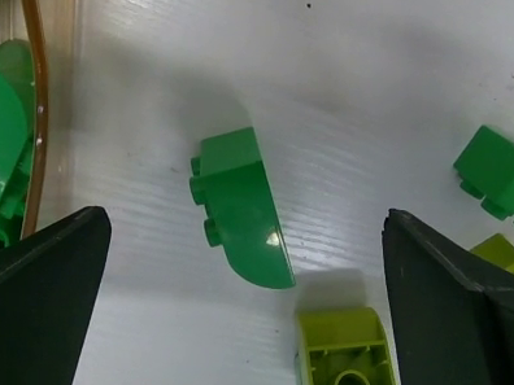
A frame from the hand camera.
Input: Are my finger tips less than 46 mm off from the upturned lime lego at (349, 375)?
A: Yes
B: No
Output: B: No
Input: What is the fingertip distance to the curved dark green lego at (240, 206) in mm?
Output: 7 mm
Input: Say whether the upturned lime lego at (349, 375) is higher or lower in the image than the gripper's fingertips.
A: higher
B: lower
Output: B: lower
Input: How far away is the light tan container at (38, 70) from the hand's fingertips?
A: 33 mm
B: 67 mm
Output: B: 67 mm
